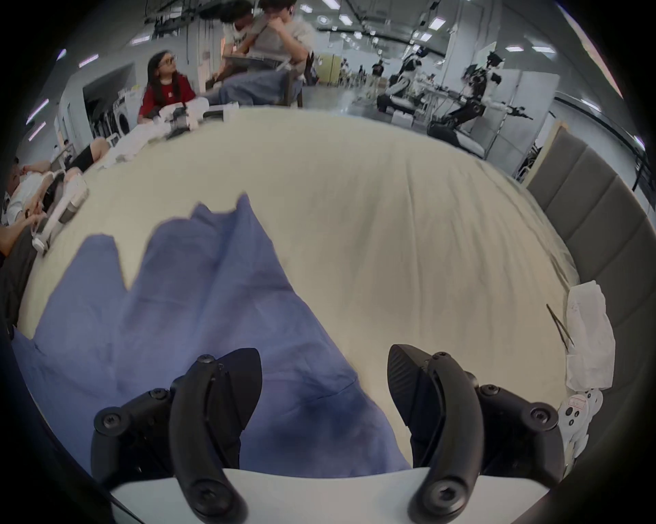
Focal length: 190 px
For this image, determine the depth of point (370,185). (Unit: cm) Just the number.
26.0
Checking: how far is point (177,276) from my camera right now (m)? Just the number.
0.144
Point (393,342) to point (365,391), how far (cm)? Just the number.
4.5
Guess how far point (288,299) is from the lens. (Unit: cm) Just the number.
14.8
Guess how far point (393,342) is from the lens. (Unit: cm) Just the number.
14.0
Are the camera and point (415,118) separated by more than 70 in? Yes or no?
yes
